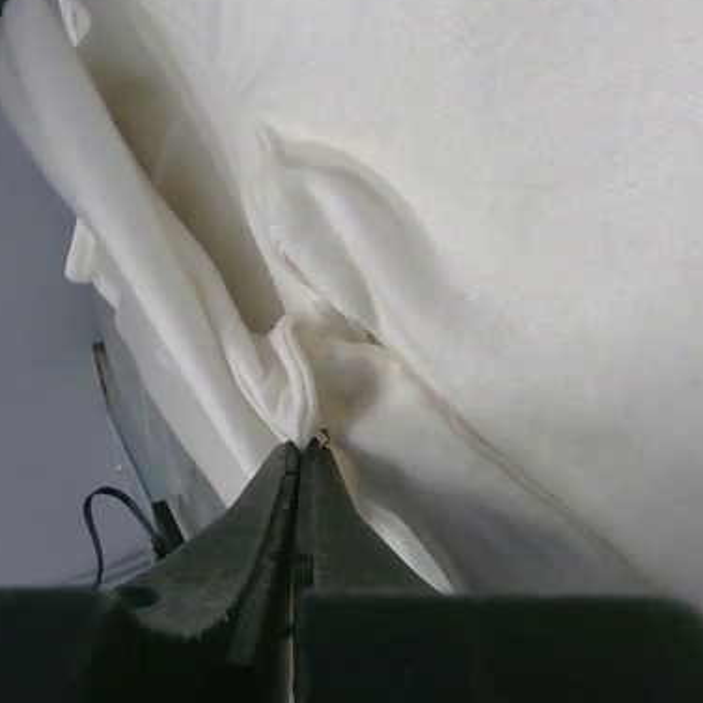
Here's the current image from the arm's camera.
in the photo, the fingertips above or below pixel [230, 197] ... below
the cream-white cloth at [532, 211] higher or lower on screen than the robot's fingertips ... higher
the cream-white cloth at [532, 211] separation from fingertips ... 79 millimeters
